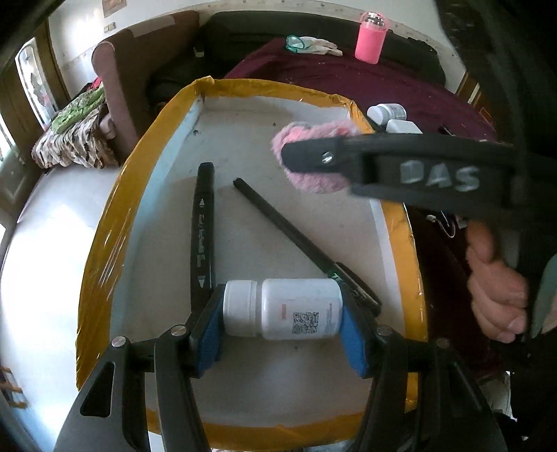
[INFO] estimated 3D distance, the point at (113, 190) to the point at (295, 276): 0.13 m.
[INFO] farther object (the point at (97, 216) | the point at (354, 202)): The point at (97, 216).
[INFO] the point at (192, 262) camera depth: 0.12 m.
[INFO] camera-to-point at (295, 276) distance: 0.14 m.
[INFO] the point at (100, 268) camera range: 0.09 m.
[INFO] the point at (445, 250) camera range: 0.16 m.
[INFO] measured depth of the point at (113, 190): 0.10 m.
